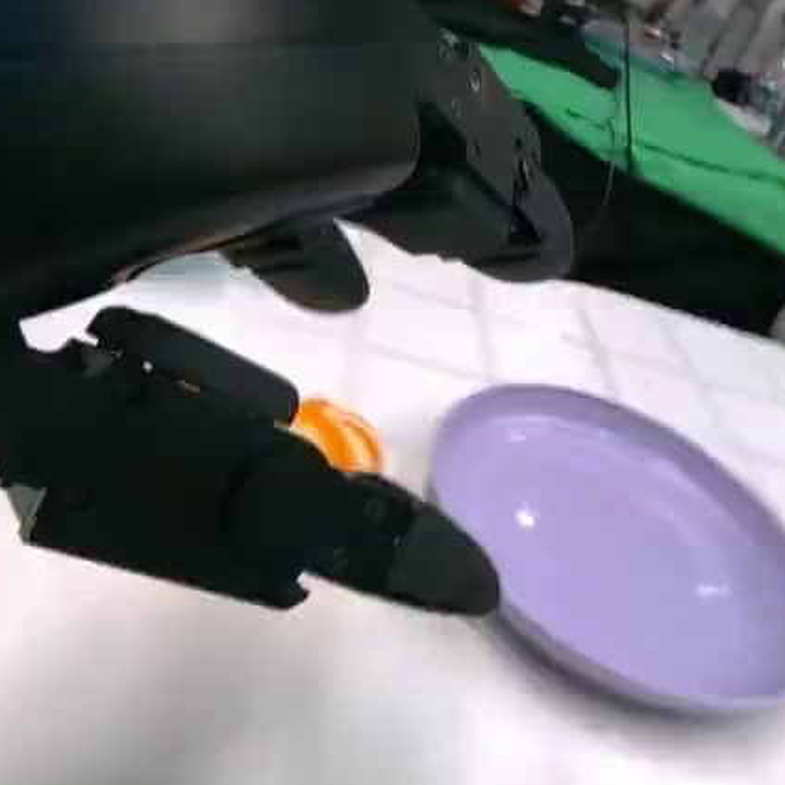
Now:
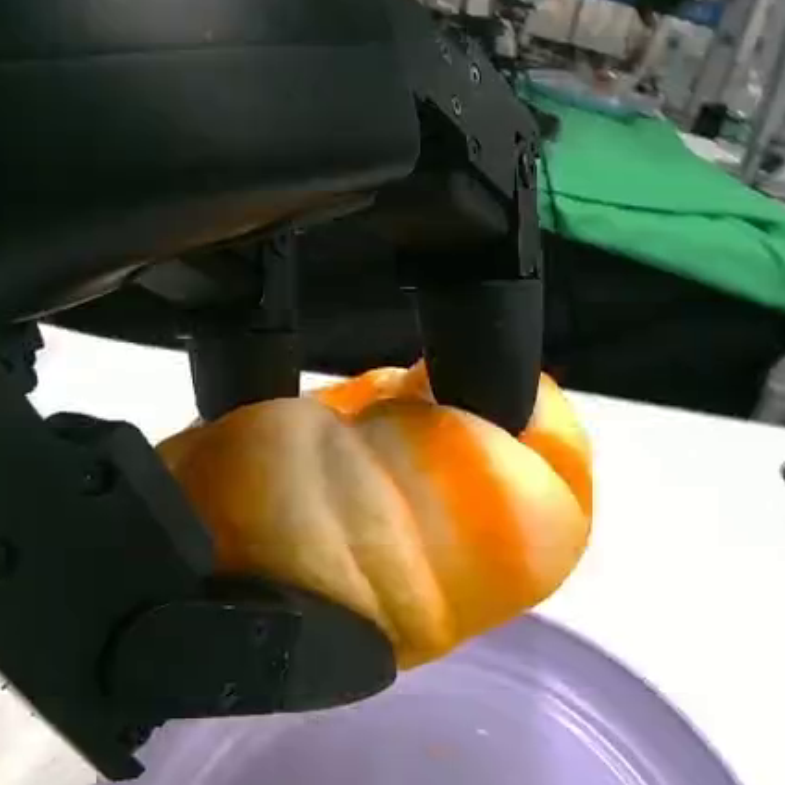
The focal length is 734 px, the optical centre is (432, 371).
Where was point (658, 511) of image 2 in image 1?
[706, 388]
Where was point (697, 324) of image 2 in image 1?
[727, 266]
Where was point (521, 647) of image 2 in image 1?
[638, 438]
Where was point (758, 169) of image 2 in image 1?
[783, 141]
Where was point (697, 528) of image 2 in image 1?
[733, 403]
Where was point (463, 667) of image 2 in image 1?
[601, 446]
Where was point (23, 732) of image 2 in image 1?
hidden
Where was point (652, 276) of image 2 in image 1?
[698, 221]
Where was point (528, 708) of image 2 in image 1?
[643, 473]
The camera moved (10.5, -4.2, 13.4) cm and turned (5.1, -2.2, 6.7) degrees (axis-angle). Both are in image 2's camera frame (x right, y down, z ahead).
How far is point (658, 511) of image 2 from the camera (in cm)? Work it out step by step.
Same point in image 1: (706, 388)
Lens distortion: small
With the camera's turn undone = (706, 388) rotated by (-5.1, 2.2, -6.7) degrees = (744, 420)
Disparity in y = 420 - 511 = -91 px
Pixels from centre = 420 - 371 = 49 px
Depth = (focal length · move down - pixels from centre · move ahead) / disparity = (734 · (-4.2) - 49 · 13.4) / (-91) = (-3082.8 - 656.6) / (-91) = -3739.4 / (-91) = 41.1 cm
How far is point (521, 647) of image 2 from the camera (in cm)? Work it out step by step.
Same point in image 1: (638, 438)
Lens distortion: small
With the camera's turn undone = (638, 438) rotated by (-5.1, 2.2, -6.7) degrees = (682, 479)
Disparity in y = 479 - 647 = -168 px
Pixels from centre = 479 - 371 = 108 px
Depth = (focal length · move down - pixels from centre · move ahead) / disparity = (734 · (-4.2) - 108 · 13.4) / (-168) = (-3082.8 - 1447.2) / (-168) = -4530 / (-168) = 27.0 cm
